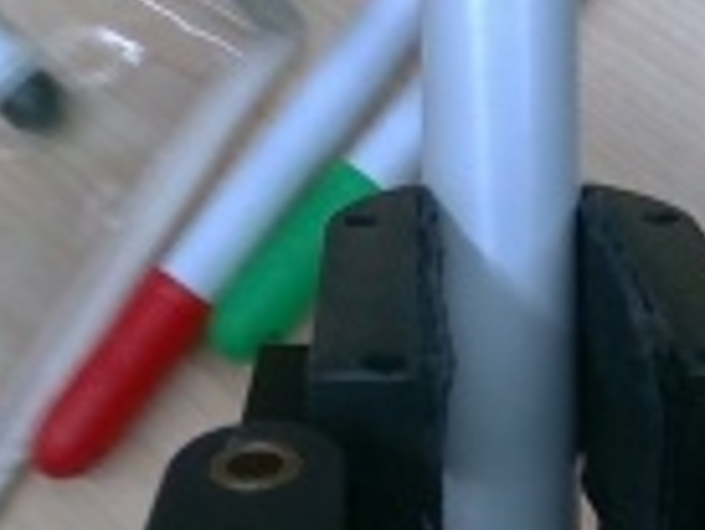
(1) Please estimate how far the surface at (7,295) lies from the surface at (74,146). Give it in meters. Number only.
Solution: 0.036
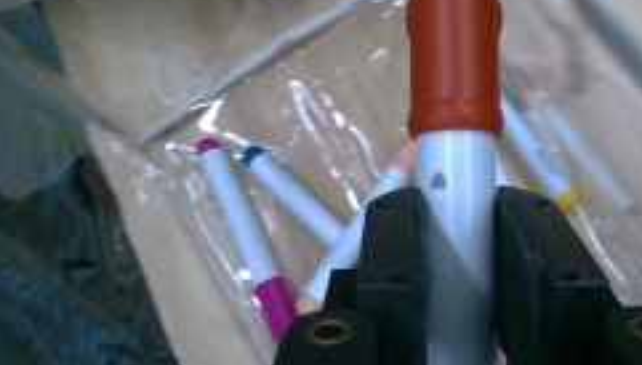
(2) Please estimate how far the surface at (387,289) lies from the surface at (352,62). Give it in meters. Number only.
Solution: 0.283
